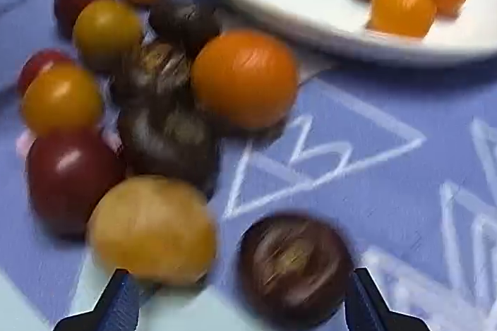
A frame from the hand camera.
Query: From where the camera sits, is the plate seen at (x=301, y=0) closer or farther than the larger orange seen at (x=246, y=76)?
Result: Farther
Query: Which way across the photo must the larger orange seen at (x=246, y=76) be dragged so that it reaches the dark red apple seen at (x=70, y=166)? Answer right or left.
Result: Left
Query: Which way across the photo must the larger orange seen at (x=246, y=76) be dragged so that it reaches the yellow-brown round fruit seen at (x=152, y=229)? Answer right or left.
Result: Left
